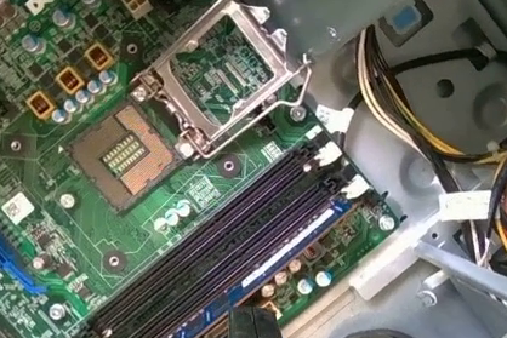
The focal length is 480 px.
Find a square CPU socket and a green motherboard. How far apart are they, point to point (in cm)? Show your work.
Square CPU socket: at (123, 154), depth ≈ 23.7 cm
Green motherboard: at (15, 93), depth ≈ 23.4 cm
Offset across the image ≈ 6.0 cm
Depth offset = 23.7 − 23.4 = 0.3 cm
Straight-line distance = √(offset across the image² + depth offset²) = √(6.0² + 0.3²) = 6.0 cm
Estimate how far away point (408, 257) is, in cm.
25.0
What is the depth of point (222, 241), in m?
0.236
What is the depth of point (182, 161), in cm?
23.6
